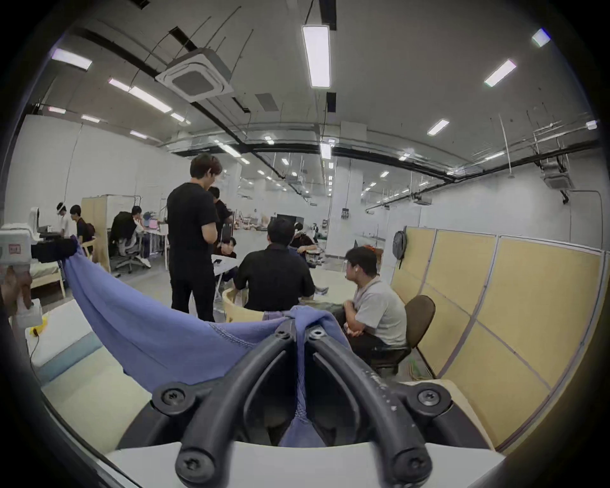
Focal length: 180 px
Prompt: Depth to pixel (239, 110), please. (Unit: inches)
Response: 206 inches.

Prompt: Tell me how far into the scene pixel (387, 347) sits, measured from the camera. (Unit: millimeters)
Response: 985 millimeters.

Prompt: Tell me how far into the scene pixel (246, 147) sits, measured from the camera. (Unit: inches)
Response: 218 inches.

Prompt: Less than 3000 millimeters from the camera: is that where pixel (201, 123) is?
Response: No.

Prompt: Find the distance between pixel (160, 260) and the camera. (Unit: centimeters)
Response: 329 centimeters.

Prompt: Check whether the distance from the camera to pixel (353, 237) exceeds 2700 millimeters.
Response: Yes.

